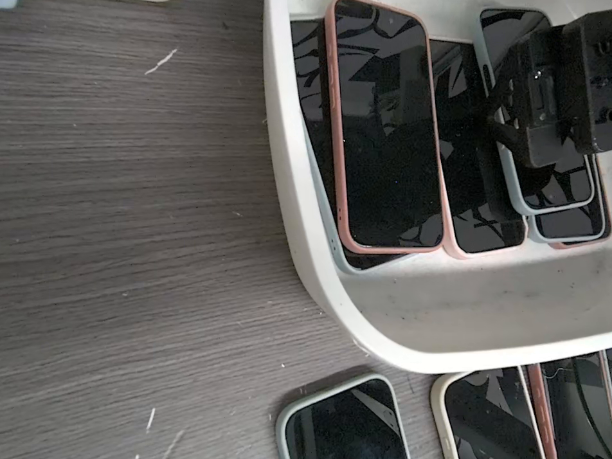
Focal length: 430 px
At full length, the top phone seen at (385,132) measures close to 15.0cm.
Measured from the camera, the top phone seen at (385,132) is 26.5cm away.
